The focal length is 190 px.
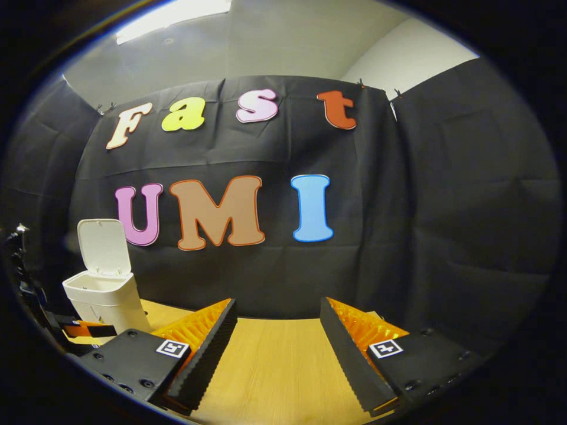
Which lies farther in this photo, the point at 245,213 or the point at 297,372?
the point at 245,213

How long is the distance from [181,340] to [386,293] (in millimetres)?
891

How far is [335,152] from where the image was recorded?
2.569ft

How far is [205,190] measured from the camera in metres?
0.723

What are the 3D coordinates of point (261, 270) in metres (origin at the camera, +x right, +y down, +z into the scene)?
(-0.082, 0.252, 0.717)

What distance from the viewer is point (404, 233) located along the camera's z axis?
0.744m

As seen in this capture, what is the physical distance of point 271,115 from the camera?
798 millimetres

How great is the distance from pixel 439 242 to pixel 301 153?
2.385 ft

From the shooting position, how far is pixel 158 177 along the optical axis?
2.372ft

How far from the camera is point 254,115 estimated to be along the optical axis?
79.7 centimetres

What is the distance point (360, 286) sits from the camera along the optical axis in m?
0.715

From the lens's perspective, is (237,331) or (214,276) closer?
(237,331)

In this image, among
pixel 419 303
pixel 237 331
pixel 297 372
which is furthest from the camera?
pixel 419 303

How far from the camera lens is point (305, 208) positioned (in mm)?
742

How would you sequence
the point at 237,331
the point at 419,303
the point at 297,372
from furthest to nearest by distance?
the point at 419,303, the point at 237,331, the point at 297,372

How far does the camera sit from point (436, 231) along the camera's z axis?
0.645m

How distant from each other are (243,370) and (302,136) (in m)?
0.962

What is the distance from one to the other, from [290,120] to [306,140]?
5.24 inches

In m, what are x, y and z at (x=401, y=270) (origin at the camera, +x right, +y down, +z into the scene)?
(0.537, 0.280, 0.727)

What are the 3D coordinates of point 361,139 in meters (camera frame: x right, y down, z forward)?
(0.360, -0.389, 0.796)

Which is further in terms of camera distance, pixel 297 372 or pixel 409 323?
pixel 409 323

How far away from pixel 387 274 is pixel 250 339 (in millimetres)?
629

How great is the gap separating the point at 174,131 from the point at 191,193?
400 millimetres
